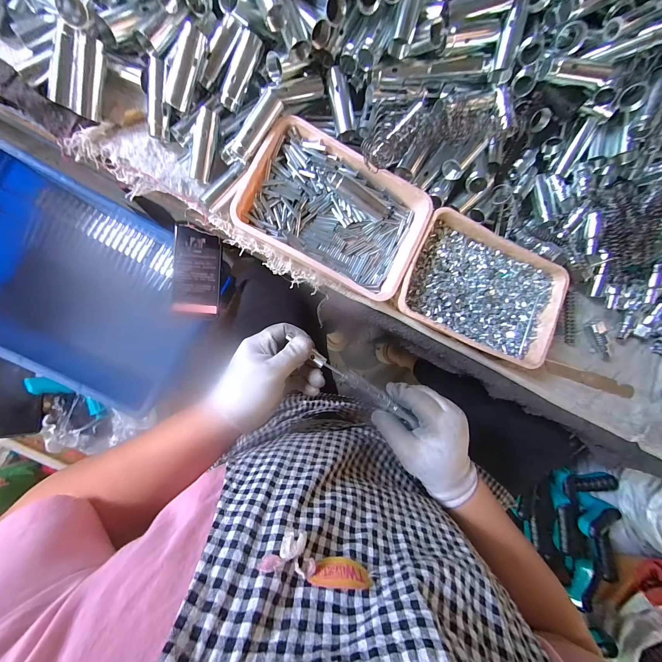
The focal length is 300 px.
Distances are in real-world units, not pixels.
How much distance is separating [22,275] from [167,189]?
0.461 meters

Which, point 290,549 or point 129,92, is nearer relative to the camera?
point 290,549

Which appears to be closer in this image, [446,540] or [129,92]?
[446,540]

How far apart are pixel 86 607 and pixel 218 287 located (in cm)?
41.0

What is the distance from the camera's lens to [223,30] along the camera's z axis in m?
0.301

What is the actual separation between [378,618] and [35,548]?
0.715 ft

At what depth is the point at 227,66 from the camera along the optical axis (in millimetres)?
312

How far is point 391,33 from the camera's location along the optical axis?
30.3cm

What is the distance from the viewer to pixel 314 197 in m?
0.346

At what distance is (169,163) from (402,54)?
0.918 feet

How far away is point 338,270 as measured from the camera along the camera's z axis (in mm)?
359

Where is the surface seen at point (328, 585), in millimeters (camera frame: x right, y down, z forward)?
(-1, 154, 179)

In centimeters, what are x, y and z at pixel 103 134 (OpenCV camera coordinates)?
(-24.5, -21.1, 31.8)

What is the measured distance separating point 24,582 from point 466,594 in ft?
0.876

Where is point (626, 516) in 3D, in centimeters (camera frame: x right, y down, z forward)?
(67.8, 42.6, 67.8)

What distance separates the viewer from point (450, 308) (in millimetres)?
375

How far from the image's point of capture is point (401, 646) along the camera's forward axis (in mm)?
145

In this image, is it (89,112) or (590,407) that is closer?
(89,112)

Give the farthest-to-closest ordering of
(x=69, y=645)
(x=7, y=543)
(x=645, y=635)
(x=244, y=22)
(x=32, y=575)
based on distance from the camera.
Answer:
(x=645, y=635), (x=244, y=22), (x=7, y=543), (x=32, y=575), (x=69, y=645)

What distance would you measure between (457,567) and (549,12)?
0.555m

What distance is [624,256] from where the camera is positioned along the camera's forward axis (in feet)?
1.201

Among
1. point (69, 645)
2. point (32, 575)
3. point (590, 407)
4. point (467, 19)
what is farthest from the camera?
point (590, 407)

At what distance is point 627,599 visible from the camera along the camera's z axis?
1.982 ft
